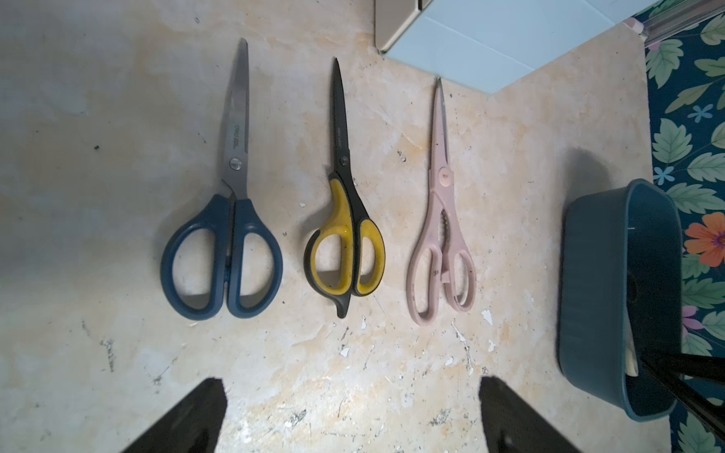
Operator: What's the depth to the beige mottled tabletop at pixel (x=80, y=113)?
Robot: The picture puts the beige mottled tabletop at pixel (x=80, y=113) at a depth of 5.7 inches.
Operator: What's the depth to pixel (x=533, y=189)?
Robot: The picture puts pixel (x=533, y=189) at a depth of 13.0 inches.
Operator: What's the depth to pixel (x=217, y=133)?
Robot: The picture puts pixel (x=217, y=133) at a depth of 6.9 inches.
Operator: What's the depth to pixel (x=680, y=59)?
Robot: The picture puts pixel (x=680, y=59) at a depth of 19.8 inches.
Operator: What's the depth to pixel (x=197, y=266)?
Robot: The picture puts pixel (x=197, y=266) at a depth of 6.5 inches.
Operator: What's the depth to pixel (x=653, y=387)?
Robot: The picture puts pixel (x=653, y=387) at a depth of 13.5 inches.
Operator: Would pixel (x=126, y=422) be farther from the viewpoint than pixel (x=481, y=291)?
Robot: no
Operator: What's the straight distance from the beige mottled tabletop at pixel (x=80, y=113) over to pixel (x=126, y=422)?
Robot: A string stretched from the beige mottled tabletop at pixel (x=80, y=113) to pixel (x=126, y=422) would measure 6.2 inches.
